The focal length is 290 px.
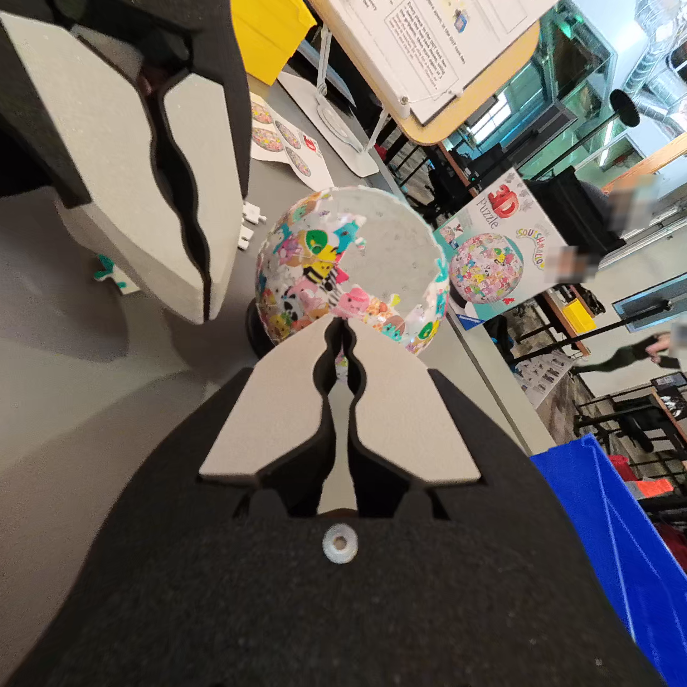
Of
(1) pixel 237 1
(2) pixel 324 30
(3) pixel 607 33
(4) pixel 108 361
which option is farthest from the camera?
(3) pixel 607 33

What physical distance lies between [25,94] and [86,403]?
117 millimetres

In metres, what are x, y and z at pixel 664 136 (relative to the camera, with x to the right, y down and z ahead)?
(4.423, -2.843, 3.965)

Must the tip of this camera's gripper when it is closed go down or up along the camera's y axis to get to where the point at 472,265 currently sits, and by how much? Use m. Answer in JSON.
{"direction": "up", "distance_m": 0.129}

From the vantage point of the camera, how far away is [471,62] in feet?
1.408

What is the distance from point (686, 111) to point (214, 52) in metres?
6.010

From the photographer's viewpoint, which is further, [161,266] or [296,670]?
[161,266]

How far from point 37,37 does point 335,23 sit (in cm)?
51.0

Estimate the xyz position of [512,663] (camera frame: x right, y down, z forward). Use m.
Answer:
(0.022, 0.042, 0.038)

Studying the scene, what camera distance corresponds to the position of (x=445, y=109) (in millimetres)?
446

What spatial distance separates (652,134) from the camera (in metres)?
4.109

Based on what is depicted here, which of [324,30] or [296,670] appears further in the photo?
[324,30]

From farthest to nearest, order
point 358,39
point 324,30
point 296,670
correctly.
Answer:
point 324,30, point 358,39, point 296,670

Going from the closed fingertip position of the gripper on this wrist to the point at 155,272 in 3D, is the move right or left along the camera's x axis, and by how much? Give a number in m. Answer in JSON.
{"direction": "left", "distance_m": 0.069}

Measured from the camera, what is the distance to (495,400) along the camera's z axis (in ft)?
1.573

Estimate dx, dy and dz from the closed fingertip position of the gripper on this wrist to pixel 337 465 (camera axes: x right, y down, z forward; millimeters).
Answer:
(-4, 100, 70)

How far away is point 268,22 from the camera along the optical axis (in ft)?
1.227

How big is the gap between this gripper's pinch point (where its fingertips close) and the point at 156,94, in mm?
108

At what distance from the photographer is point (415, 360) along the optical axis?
99 mm

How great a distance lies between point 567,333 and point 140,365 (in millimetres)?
2564

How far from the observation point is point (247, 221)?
0.895ft

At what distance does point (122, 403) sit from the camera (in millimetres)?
144

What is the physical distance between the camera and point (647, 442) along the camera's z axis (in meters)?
3.521

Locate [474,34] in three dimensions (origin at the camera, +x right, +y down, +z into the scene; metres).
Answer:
(0.191, -0.451, 0.420)

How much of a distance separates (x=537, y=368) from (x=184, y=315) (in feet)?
8.228

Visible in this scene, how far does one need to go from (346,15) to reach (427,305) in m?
0.507

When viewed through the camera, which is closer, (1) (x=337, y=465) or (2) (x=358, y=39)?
(1) (x=337, y=465)
